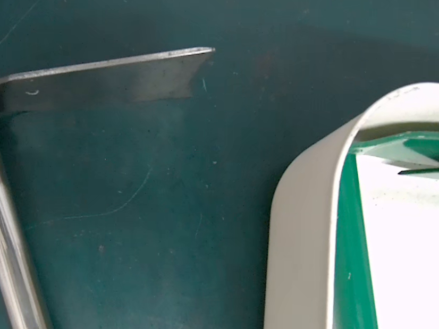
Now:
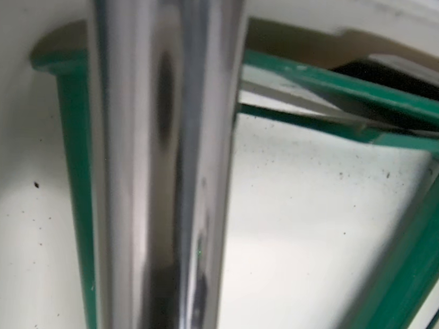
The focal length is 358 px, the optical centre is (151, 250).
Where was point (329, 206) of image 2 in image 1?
out of view
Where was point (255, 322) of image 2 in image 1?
[433, 325]
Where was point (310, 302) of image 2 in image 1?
out of view
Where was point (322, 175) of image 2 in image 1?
out of view
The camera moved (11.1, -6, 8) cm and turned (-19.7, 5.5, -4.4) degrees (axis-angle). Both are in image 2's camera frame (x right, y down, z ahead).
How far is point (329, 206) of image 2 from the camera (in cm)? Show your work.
In image 1: out of view, so can't triangulate
Estimated depth ≈ 16.8 cm
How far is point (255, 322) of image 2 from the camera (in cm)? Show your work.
In image 1: (433, 325)
Lens distortion: small
Without the rotation = (433, 325) rotated by (19.7, -5.5, 4.4) degrees = (375, 218)
Parallax in x = 375 − 255 = 120 px
Pixels from centre = 375 − 151 = 224 px
Depth = (focal length × move right − pixels from centre × move ahead) ÷ parallax = (358 × 11.1 − 224 × 8) ÷ 120 = (3973.8 − 1792) ÷ 120 = 2181.8 ÷ 120 = 18.2 cm
